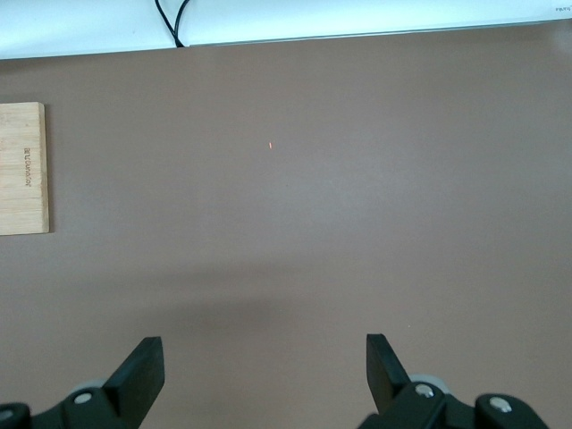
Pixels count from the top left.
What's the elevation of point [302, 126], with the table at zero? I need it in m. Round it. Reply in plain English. Its height is 0.00 meters.
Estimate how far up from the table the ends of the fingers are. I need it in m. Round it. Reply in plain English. The tips are 0.46 meters up.
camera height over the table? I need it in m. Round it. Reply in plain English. The camera is at 0.63 meters.
